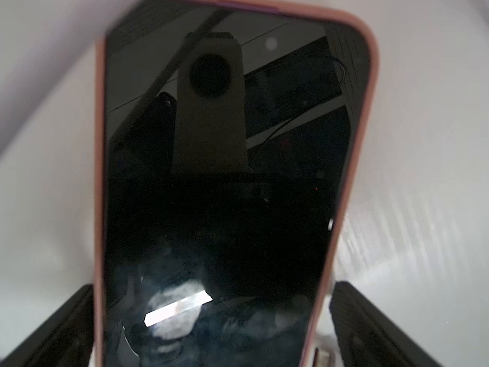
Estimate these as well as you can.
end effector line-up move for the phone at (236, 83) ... 0.004 meters to the right; 0.070 meters up.
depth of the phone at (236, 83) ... 0.076 meters.
